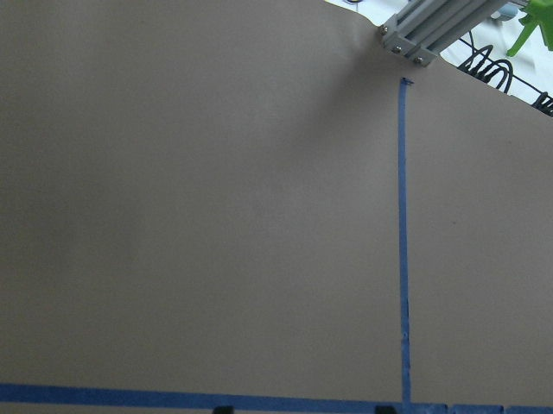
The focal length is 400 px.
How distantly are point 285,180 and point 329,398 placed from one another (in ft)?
0.59

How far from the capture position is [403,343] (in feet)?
1.19

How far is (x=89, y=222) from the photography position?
271 millimetres

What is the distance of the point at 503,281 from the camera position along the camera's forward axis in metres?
0.45

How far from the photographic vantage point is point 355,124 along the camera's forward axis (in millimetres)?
408

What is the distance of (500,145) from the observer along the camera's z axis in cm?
51.7

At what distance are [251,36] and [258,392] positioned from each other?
30.7 cm

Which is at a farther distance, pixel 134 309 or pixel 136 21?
pixel 136 21

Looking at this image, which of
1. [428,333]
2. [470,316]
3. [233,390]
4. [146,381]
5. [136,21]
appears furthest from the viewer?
[470,316]

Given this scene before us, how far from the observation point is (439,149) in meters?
0.46

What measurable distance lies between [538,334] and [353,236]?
26.3 centimetres

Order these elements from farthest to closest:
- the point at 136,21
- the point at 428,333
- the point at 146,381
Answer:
the point at 428,333 → the point at 136,21 → the point at 146,381

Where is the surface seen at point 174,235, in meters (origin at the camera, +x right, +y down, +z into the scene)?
(-0.075, 0.019, 0.295)

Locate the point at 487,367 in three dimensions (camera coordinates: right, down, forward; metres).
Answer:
(0.212, 0.160, 0.402)

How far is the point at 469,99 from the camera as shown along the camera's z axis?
51.1 cm

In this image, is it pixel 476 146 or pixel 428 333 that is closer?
pixel 428 333

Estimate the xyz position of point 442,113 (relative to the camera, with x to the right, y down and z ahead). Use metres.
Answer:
(0.197, -0.114, 0.478)

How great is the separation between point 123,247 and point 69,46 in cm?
15.6

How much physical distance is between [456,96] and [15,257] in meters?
0.49

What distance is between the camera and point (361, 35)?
447 millimetres

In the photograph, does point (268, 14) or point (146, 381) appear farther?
point (268, 14)

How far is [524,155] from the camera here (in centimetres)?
53.7

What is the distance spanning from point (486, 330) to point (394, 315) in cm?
12.2
